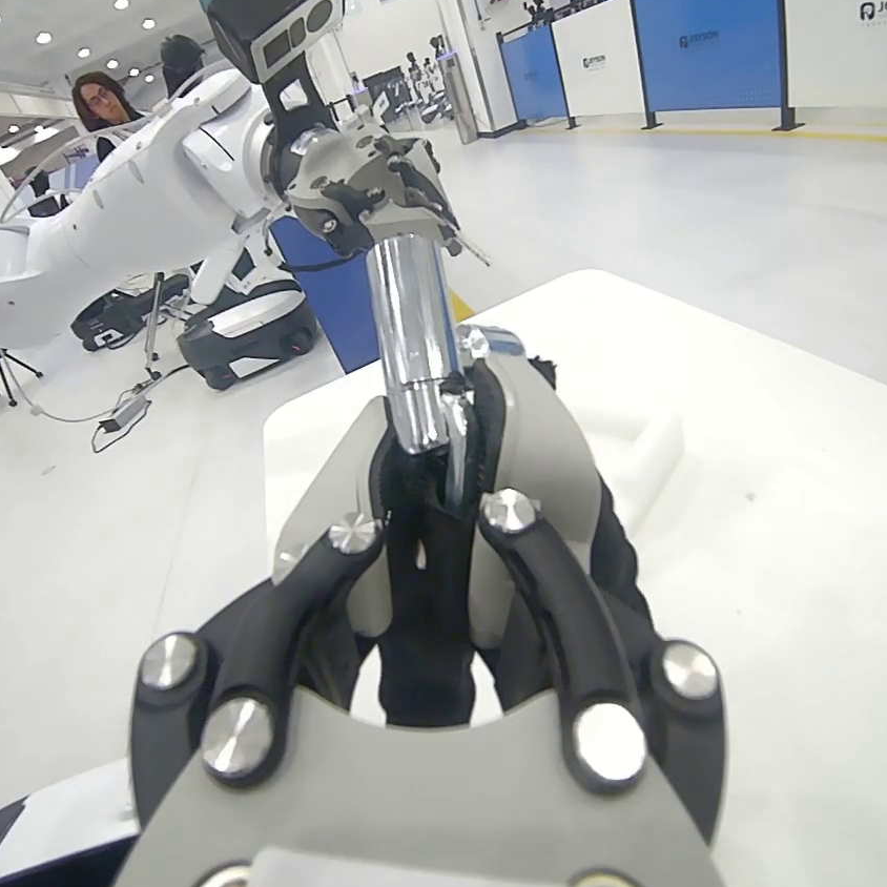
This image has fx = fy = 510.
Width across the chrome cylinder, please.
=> 1.7 centimeters.
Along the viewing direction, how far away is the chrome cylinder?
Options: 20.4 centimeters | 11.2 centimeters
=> 11.2 centimeters
